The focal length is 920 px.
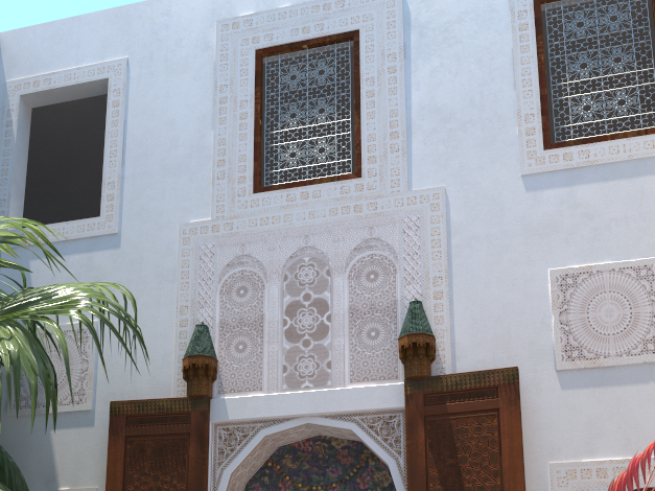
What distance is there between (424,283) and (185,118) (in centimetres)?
191

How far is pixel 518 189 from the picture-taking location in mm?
5108

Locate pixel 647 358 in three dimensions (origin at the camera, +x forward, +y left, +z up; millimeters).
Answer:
(4532, -1559, -552)

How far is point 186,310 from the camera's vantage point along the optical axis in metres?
5.29

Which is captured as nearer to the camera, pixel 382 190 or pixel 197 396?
pixel 197 396

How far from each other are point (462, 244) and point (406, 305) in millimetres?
437

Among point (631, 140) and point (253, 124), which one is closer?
point (631, 140)

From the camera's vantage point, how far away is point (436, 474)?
14.6 ft

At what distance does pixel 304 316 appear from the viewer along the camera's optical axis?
5089 mm

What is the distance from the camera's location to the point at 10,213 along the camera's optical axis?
5932 mm

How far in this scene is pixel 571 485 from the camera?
434 cm

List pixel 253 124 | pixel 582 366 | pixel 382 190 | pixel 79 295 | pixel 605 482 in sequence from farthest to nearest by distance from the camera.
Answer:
pixel 253 124 > pixel 382 190 > pixel 582 366 > pixel 605 482 > pixel 79 295

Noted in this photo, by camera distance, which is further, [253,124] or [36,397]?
[253,124]

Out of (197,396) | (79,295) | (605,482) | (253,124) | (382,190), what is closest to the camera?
(79,295)

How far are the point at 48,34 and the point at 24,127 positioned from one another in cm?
65

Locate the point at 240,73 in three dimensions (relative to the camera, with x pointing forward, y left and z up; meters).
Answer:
(5.90, 0.53, 1.02)

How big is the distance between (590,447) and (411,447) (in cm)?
87

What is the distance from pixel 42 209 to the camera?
874 centimetres

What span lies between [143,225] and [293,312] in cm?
116

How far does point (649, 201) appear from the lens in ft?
16.1

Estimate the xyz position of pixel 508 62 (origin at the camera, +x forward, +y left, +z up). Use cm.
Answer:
(546, -99, 98)

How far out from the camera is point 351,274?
5.13 m

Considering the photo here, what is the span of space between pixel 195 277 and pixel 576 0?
265 centimetres
